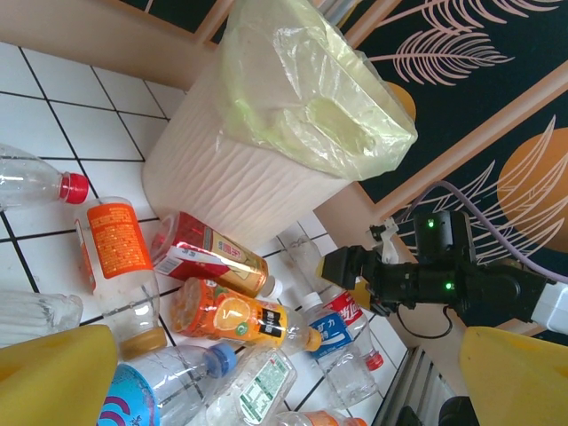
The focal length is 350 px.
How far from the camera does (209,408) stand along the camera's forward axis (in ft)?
1.05

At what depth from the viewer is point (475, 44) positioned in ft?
2.23

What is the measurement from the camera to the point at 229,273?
1.369 feet

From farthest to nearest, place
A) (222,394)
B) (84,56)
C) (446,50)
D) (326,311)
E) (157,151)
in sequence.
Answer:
(446,50) > (84,56) > (326,311) > (157,151) > (222,394)

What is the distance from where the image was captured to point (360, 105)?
1.067ft

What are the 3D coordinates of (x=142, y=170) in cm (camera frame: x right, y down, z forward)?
(-20.0, -6.3, 50.1)

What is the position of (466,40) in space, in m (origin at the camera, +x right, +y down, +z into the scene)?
(0.363, -0.345, 0.686)

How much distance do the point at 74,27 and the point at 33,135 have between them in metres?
0.21

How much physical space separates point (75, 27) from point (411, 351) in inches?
34.78

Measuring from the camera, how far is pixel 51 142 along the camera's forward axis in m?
0.42

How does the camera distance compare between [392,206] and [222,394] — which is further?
[392,206]

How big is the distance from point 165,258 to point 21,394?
0.33 metres

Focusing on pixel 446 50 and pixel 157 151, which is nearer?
pixel 157 151

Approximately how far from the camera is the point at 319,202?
42.7 cm

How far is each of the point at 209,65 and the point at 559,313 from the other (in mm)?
481

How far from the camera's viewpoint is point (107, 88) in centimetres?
55.8

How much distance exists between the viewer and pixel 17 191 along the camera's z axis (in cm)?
33.0

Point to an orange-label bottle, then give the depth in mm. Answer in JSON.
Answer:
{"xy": [115, 253], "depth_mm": 325}
